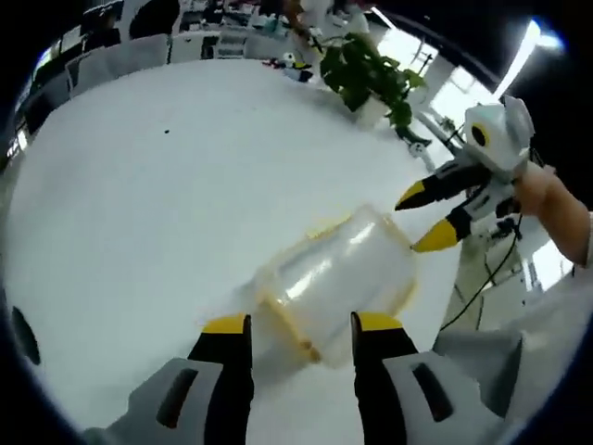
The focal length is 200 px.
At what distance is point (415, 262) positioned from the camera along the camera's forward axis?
1.040ft

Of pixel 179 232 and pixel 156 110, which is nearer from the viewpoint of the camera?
pixel 179 232

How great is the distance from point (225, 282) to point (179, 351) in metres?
0.09

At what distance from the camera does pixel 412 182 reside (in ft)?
1.62

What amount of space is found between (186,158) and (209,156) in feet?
0.13

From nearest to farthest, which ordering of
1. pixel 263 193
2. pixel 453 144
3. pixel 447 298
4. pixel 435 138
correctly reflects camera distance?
1. pixel 263 193
2. pixel 447 298
3. pixel 435 138
4. pixel 453 144

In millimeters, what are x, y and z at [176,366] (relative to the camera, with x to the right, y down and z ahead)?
(-48, 55, 48)

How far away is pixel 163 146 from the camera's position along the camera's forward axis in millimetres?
250

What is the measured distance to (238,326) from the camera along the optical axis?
0.288ft

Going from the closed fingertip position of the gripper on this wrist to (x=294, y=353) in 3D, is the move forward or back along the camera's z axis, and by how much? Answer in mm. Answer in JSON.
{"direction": "forward", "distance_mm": 50}

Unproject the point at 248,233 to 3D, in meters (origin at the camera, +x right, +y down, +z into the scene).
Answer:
(-0.064, 0.012, 0.232)

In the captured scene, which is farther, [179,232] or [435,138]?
[435,138]

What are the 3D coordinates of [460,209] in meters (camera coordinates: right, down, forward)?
(0.164, -0.015, 0.154)

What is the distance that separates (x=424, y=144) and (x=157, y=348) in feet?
3.13

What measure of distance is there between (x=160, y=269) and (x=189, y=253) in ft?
0.13

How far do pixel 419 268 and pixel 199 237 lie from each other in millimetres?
361

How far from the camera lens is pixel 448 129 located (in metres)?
2.84

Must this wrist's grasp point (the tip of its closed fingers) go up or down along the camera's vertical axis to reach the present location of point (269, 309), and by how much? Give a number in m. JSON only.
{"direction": "down", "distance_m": 0.041}

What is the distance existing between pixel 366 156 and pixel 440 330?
432mm

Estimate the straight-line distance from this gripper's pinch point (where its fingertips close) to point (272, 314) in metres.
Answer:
0.09

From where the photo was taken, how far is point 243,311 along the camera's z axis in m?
0.18

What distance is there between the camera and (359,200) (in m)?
0.35

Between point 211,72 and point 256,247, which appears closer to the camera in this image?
point 256,247

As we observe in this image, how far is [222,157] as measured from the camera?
28.3 cm

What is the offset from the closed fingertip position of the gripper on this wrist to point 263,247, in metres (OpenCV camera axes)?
(-0.042, -0.021, 0.105)

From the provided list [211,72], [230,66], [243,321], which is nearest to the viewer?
[243,321]

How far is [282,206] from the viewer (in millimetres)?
273
